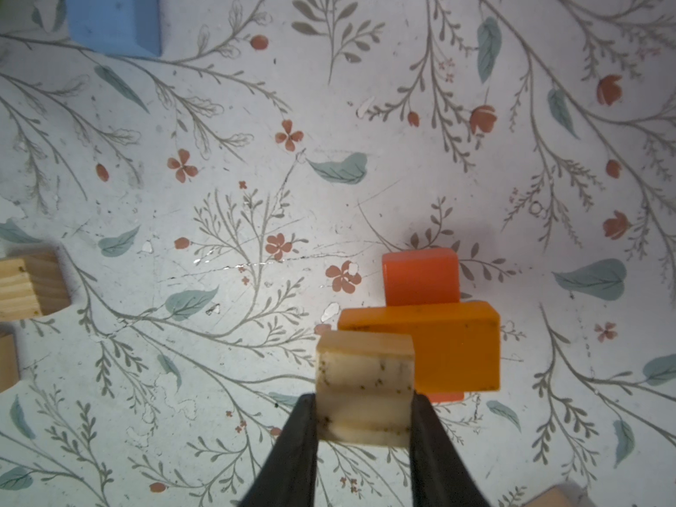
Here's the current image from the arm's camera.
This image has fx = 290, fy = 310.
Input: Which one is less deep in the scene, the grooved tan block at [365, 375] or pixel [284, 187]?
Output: The grooved tan block at [365, 375].
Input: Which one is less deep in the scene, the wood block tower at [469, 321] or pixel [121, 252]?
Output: The wood block tower at [469, 321].
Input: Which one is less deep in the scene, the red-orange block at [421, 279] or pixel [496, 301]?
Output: The red-orange block at [421, 279].
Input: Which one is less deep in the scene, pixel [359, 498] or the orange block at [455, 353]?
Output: The orange block at [455, 353].
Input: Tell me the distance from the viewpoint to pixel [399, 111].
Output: 12.8 cm.
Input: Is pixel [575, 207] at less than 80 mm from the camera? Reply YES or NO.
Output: NO.
